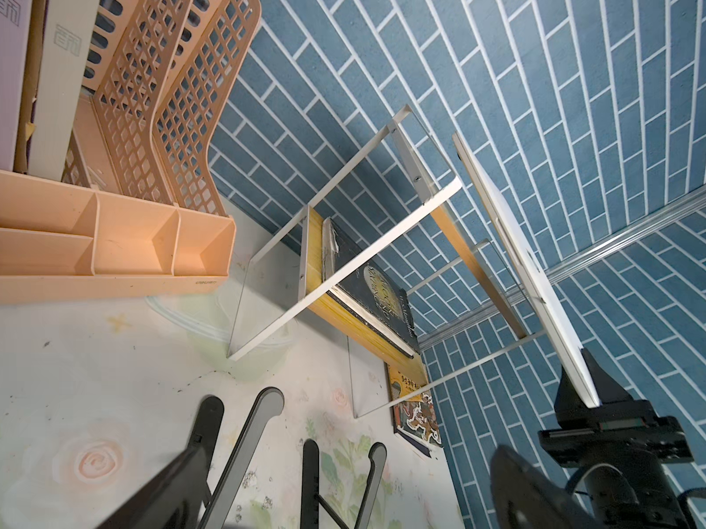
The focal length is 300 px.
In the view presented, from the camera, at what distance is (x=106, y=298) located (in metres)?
0.329

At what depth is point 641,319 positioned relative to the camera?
708 millimetres

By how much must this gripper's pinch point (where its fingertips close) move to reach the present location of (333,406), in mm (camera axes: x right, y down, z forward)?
(-35, 190, 440)

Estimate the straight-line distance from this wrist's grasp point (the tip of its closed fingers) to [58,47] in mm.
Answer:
284

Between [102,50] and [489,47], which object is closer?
[102,50]

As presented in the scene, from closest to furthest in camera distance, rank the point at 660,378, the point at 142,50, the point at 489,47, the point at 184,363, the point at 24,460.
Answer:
the point at 24,460 → the point at 184,363 → the point at 142,50 → the point at 489,47 → the point at 660,378

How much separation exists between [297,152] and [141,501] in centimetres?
59.2

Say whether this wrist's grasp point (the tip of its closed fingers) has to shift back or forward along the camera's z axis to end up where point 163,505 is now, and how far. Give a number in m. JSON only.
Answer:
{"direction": "back", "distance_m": 0.029}

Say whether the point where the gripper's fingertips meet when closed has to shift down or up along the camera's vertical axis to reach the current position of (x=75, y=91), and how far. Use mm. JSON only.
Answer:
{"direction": "up", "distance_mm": 172}

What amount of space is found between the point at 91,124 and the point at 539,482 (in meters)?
0.608

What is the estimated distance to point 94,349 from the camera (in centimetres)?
29.5

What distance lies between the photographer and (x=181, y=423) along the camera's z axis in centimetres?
32.1

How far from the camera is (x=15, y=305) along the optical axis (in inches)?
10.47

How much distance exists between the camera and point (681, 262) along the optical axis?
716 mm

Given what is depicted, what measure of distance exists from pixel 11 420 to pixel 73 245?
0.144 m

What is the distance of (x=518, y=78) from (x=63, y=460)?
780 millimetres

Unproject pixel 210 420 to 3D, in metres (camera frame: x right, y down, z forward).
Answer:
(-0.170, 0.174, 0.340)

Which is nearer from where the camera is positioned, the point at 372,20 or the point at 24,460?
the point at 24,460

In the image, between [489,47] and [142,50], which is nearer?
[142,50]

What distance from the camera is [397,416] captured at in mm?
669

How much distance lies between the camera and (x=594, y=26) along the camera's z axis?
1.694 feet

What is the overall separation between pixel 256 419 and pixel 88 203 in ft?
0.823

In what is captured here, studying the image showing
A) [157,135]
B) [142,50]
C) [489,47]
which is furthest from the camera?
[489,47]

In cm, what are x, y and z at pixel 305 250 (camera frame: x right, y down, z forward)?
(-6.5, -1.6, 40.5)

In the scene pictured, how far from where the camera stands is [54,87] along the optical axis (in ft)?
0.689

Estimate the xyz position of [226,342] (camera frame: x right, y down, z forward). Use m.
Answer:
(-0.185, 0.107, 0.423)

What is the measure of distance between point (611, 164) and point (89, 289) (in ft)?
3.164
